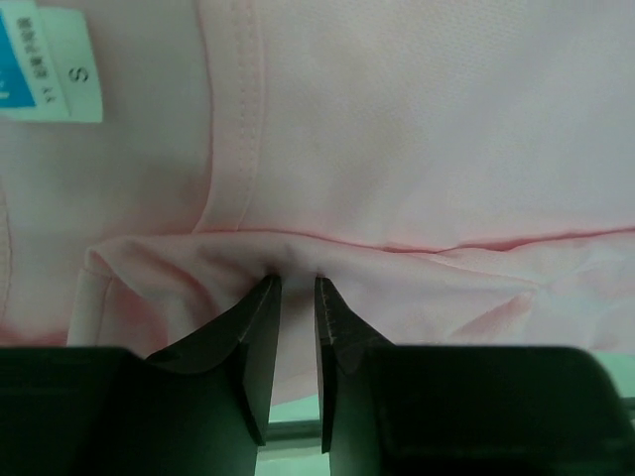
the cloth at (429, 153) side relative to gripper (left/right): right
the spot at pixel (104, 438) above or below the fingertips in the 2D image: below
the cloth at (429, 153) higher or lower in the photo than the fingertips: higher
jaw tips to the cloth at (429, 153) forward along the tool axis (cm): 2.6
